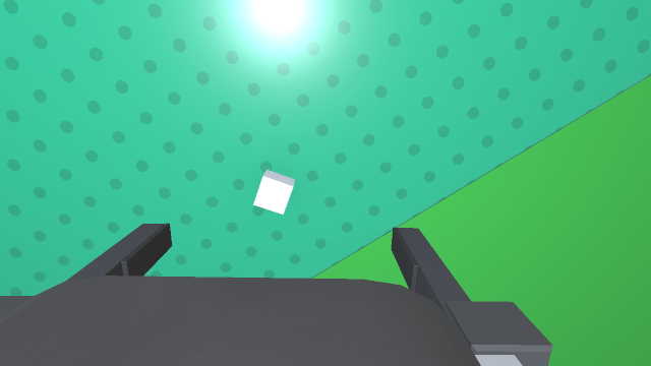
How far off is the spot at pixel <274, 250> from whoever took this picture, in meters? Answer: 0.269 m
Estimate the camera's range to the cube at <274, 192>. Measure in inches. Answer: 9.2 in
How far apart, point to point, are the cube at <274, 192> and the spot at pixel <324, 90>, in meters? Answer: 0.081 m
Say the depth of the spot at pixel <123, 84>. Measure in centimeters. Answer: 23.1 cm
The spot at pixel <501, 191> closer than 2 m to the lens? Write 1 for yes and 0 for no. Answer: 1
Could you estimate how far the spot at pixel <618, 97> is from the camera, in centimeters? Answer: 94.2 cm
